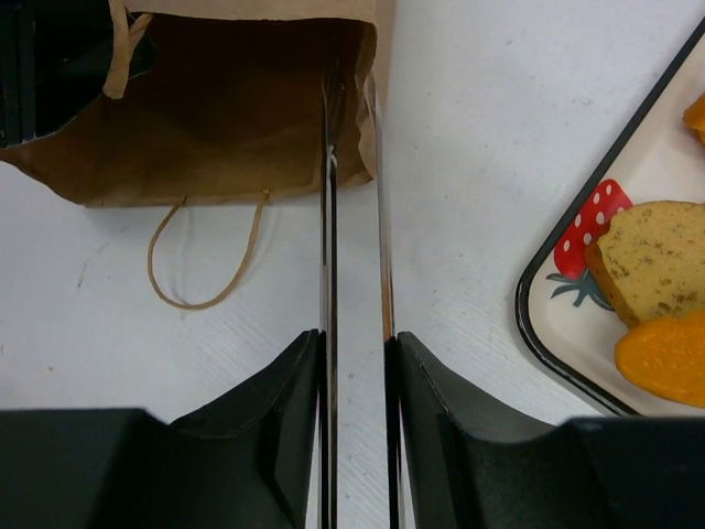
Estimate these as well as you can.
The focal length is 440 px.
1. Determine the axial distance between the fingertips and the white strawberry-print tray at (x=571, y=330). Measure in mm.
65 mm
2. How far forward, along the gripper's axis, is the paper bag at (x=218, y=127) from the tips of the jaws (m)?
0.226 m
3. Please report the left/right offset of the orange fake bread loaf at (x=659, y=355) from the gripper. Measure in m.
0.153 m to the right
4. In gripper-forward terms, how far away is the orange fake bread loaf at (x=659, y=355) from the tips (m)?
0.025 m
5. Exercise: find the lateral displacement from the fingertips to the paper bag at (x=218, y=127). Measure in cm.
11.3 cm to the left
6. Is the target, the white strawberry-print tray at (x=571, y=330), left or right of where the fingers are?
right
